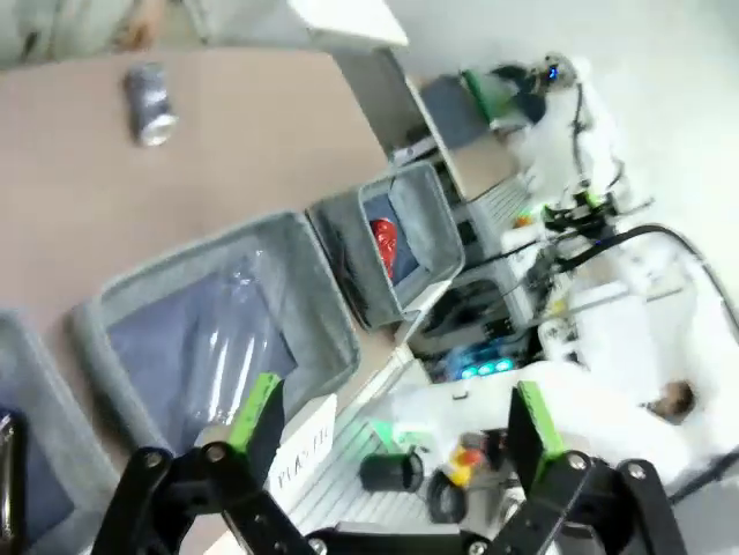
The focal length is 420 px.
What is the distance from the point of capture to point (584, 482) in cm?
8.3

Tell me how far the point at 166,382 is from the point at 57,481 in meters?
0.175

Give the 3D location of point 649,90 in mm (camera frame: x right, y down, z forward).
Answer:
(2015, -1362, 2194)

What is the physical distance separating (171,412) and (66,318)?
0.154 m

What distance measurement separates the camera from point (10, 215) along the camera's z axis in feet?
1.064

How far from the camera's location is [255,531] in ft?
0.241

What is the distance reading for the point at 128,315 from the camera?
41.8cm

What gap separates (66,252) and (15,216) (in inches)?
2.88

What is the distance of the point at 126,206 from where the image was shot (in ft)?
1.480

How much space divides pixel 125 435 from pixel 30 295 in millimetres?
171

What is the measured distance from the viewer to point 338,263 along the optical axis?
643mm

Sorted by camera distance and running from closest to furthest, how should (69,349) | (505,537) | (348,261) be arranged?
(505,537)
(69,349)
(348,261)

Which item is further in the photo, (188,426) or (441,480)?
(441,480)

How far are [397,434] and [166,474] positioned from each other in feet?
2.436

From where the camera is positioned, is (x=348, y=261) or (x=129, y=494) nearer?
(x=129, y=494)

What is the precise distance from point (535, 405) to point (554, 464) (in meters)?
0.030

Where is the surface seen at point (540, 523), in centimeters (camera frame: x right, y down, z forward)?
(3.8, 5.0, 7.3)

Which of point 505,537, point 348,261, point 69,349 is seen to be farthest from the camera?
point 348,261

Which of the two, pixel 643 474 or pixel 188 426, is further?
pixel 188 426

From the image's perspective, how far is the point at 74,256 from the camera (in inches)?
15.02

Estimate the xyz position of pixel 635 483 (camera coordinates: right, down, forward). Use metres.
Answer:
(0.067, 0.048, 0.078)

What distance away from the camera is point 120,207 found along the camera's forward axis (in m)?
0.444

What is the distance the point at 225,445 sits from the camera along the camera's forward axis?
4.00 inches
